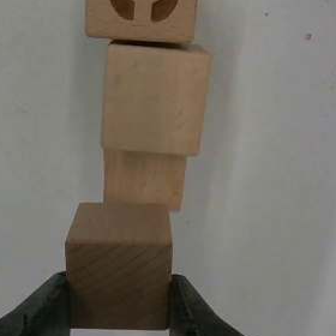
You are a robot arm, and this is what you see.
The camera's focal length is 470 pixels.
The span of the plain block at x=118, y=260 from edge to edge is 29 millimeters.
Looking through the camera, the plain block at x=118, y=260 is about 130 millimeters away.
